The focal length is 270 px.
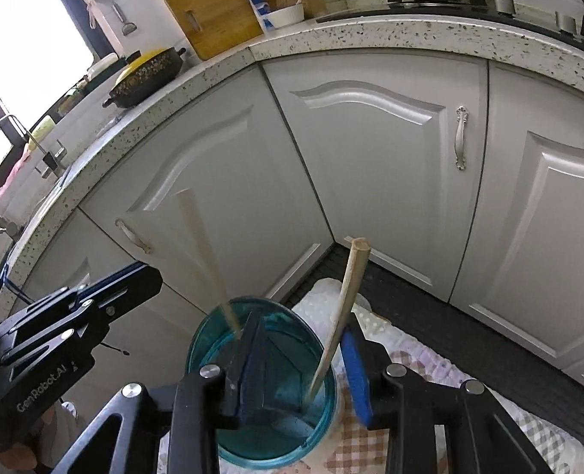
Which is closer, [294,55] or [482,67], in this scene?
[482,67]

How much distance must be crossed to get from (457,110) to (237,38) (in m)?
0.691

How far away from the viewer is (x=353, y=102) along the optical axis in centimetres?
41.4

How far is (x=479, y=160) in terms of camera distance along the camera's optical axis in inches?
12.21

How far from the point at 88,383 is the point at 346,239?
901 millimetres

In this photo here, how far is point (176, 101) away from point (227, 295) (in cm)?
50.8

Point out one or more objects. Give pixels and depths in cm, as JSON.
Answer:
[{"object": "cup", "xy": [209, 335], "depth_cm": 19.4}]

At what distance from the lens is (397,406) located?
0.201 ft

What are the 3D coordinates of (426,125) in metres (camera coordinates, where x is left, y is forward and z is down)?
(-0.202, 0.341, -0.175)

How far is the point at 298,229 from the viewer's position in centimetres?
80.5

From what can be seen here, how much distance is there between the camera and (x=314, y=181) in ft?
2.418

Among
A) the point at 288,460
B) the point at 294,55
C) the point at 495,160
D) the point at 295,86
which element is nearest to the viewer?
the point at 288,460

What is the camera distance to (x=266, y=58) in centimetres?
43.2

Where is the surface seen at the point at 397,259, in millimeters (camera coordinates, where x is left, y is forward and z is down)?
(-305, 722, 63)

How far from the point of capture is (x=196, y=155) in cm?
49.4

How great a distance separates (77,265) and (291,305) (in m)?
0.677

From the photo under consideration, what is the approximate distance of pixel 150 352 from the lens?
0.577m

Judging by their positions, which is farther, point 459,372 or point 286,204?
point 286,204
